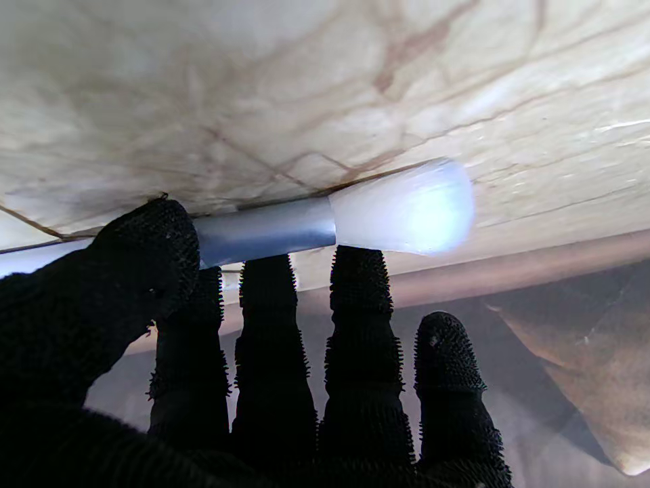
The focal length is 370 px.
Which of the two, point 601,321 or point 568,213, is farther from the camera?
point 601,321

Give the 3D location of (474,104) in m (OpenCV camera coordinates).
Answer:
(0.028, -0.027, 0.075)

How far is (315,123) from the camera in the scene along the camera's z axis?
0.070 meters

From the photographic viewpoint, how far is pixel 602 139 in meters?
0.109

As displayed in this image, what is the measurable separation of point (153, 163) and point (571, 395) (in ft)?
1.230

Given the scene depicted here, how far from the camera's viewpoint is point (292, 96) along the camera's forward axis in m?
0.061

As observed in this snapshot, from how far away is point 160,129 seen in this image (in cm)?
6.2

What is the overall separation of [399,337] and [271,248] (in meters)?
0.287

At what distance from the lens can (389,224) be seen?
0.350 ft

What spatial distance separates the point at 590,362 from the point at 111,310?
0.382 metres

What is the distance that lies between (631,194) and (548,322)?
0.193 metres

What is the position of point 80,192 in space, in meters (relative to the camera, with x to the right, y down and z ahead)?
(-0.055, -0.011, 0.078)

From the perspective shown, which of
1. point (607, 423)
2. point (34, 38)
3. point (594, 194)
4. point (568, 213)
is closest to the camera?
point (34, 38)

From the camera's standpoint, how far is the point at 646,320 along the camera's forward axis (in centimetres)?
33.0

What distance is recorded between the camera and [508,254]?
365 millimetres

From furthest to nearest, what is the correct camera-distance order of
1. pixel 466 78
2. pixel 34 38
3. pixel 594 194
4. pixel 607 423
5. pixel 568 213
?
pixel 607 423
pixel 568 213
pixel 594 194
pixel 466 78
pixel 34 38

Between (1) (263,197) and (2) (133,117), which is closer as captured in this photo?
(2) (133,117)

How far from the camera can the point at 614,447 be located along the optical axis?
1.005 feet

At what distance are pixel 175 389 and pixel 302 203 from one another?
6.6 cm

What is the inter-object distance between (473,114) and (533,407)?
0.331 m

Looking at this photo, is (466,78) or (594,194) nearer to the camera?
(466,78)

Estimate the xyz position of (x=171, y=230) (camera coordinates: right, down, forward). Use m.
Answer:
(-0.034, -0.003, 0.079)

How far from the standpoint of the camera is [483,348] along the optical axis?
1.149ft
